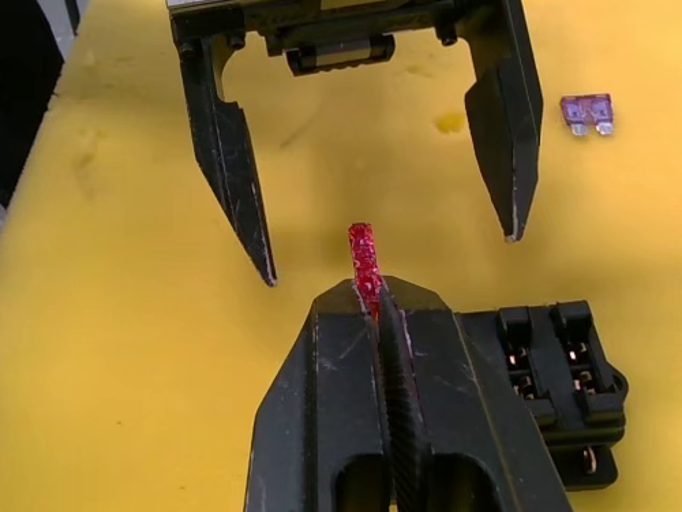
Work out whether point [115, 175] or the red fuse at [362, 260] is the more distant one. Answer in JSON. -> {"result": "point [115, 175]"}
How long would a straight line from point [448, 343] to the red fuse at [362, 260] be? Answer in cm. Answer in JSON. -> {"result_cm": 4}
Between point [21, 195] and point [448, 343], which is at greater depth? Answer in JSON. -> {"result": "point [21, 195]"}
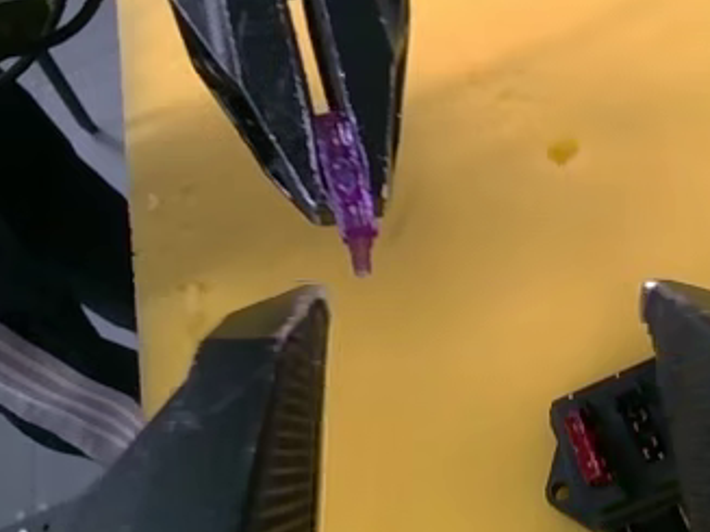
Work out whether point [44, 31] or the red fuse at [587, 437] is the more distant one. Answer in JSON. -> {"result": "point [44, 31]"}
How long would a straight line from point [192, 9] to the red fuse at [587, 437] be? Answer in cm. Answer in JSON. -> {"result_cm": 16}
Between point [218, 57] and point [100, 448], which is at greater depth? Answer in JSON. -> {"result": "point [100, 448]"}
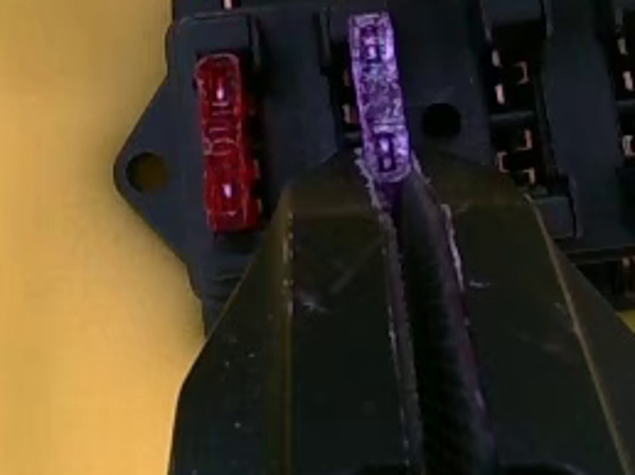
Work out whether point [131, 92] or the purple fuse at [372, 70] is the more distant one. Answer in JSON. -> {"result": "point [131, 92]"}
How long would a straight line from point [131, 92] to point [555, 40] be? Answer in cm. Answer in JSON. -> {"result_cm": 6}
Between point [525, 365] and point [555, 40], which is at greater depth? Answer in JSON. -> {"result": "point [555, 40]"}
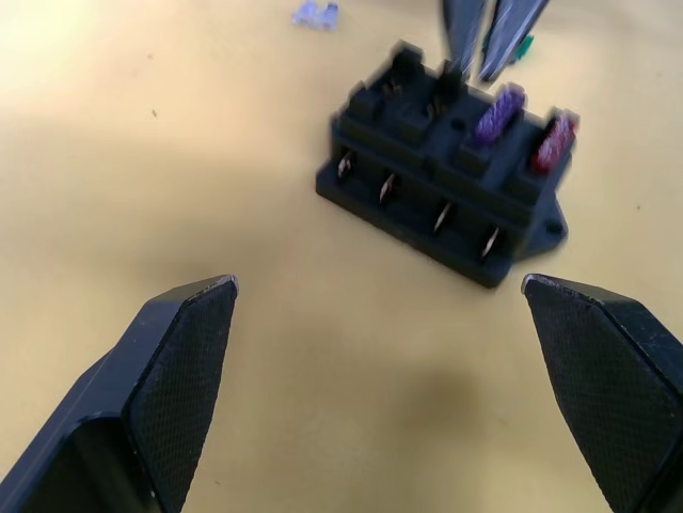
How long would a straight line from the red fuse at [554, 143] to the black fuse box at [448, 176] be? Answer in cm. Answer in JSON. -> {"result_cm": 3}
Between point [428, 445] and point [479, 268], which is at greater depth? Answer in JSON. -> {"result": "point [479, 268]"}
